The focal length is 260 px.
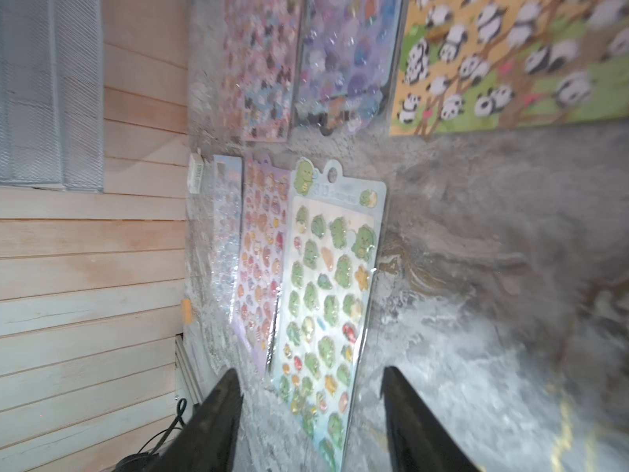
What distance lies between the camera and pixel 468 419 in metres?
0.115

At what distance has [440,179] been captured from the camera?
119mm

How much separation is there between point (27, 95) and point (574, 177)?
0.622m

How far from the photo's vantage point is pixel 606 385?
0.268 feet

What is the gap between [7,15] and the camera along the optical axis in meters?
0.358

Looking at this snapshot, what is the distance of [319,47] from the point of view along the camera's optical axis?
7.10 inches

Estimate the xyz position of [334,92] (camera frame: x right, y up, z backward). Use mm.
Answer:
(13, 87, -171)

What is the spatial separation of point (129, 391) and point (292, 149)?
72.1 cm

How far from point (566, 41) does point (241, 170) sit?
0.269 m

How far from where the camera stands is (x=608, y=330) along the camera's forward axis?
3.17 inches

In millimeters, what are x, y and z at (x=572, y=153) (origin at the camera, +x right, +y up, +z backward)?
(83, 25, -85)

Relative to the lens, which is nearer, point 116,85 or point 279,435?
point 279,435

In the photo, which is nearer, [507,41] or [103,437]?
[507,41]

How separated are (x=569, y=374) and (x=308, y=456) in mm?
196

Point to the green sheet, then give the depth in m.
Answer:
(328, 286), 0.186 m

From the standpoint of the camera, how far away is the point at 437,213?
0.121m

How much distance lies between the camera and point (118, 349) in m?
0.596

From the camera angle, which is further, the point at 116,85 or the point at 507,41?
the point at 116,85
